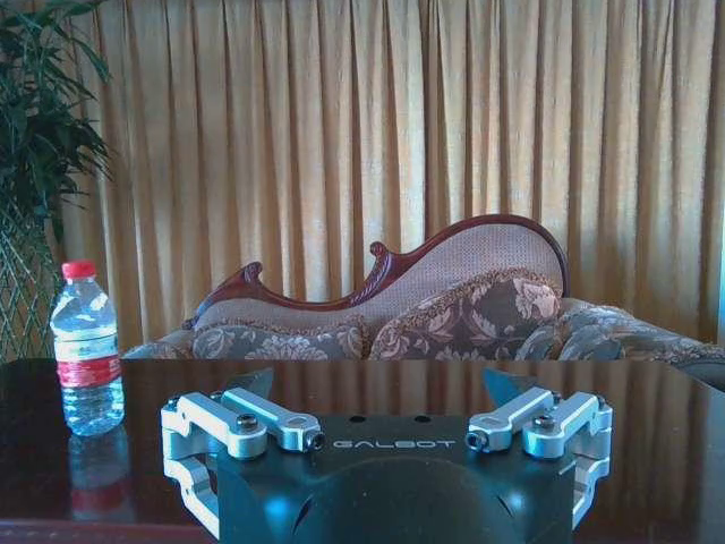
1. Which is further into the scene, the point at 77,125 or the point at 656,312?
the point at 656,312
2. Which is further into the scene, the point at 281,312 or the point at 169,25?
the point at 169,25
3. Say the depth of the point at 138,100.
251 cm
4. distance from the point at 656,312 to the point at 77,125?
306 cm
5. Camera distance of the point at 338,117?
243 cm
6. How much distance separates the camera from the point at 675,304?
240 cm
